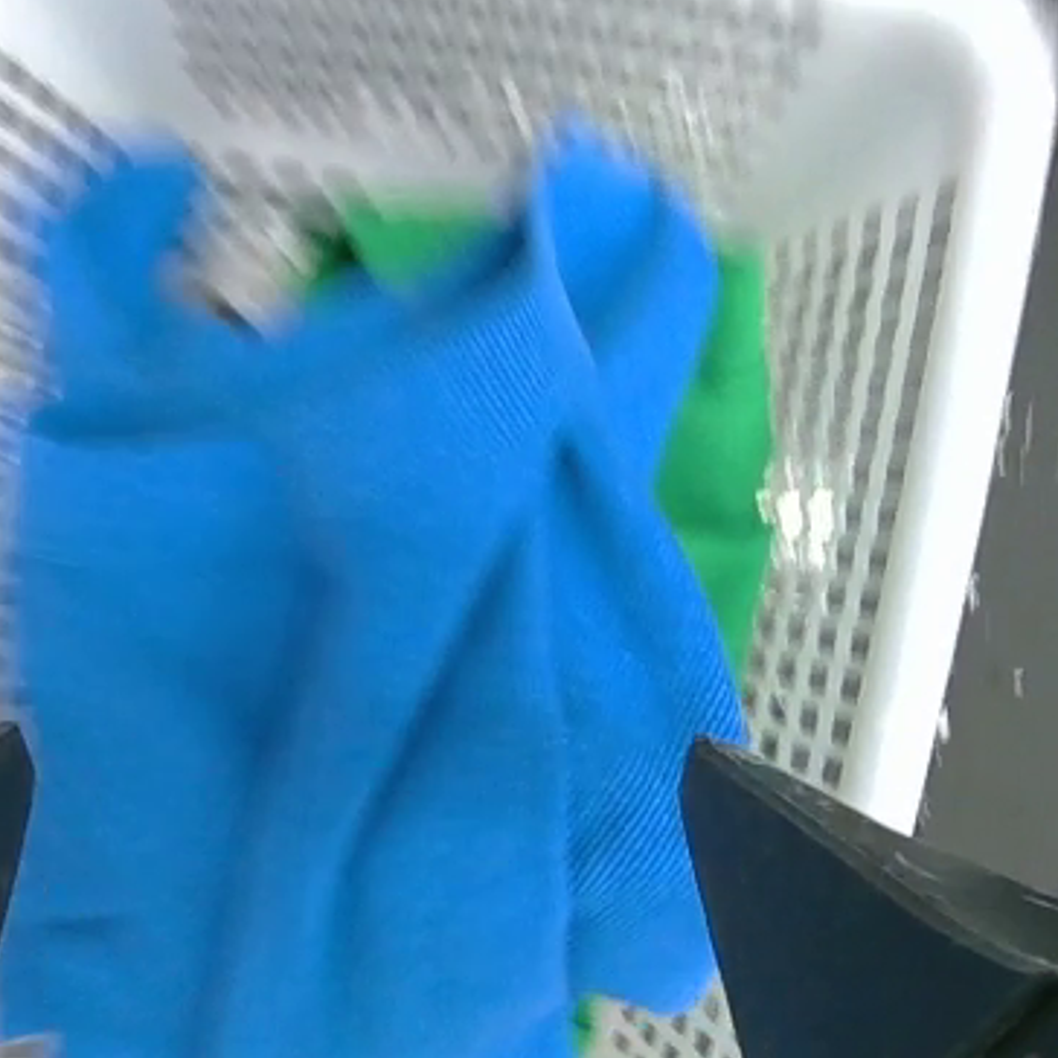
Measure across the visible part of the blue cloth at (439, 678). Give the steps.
Physical span ≈ 14.4 cm
Endpoints: (23, 661), (734, 691)
Span in pixels = √((734 − 23)² + (691 − 661)²) = 712 px
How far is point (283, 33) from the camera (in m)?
0.307
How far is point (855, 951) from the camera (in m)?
0.100
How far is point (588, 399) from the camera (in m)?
0.209
